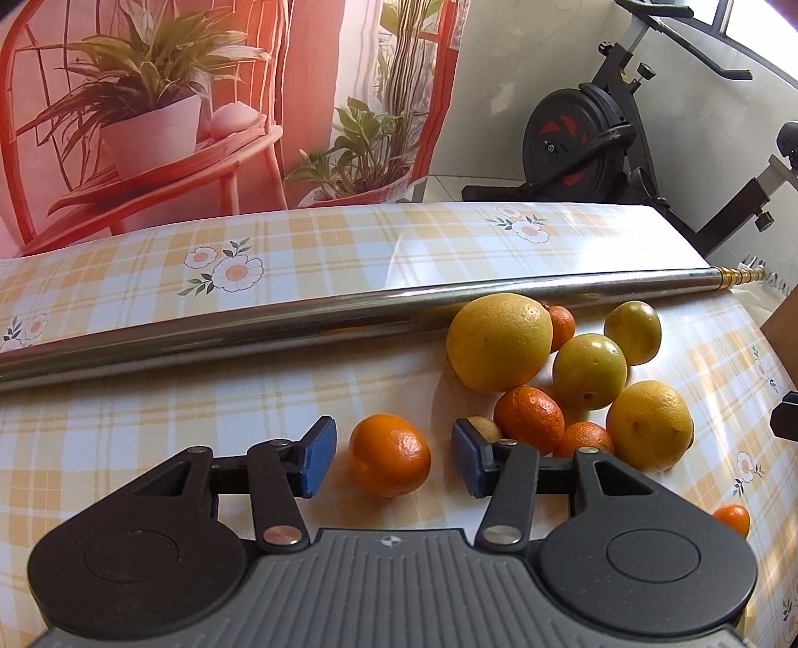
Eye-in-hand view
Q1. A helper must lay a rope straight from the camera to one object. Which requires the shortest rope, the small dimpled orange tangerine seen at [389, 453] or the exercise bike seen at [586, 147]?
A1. the small dimpled orange tangerine

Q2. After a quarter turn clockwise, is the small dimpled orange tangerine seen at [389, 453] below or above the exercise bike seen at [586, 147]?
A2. above

